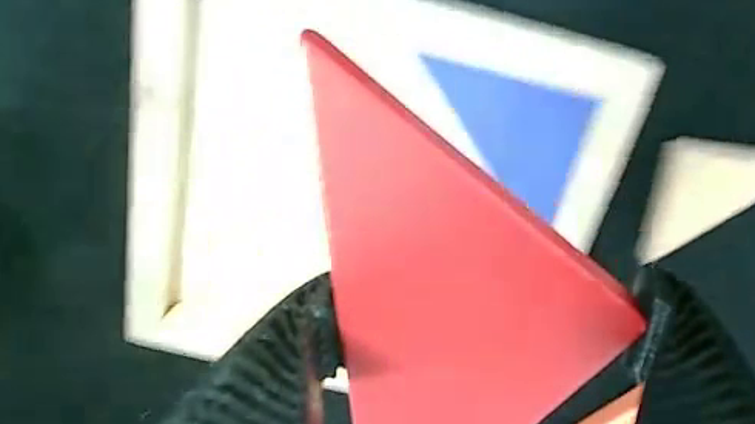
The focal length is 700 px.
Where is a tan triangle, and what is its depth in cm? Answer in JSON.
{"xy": [706, 182], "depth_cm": 18.2}
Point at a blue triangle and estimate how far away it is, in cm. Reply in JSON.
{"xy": [526, 125], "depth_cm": 18.0}
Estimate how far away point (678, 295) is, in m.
0.117
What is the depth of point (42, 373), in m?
0.227
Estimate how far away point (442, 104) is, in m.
0.179
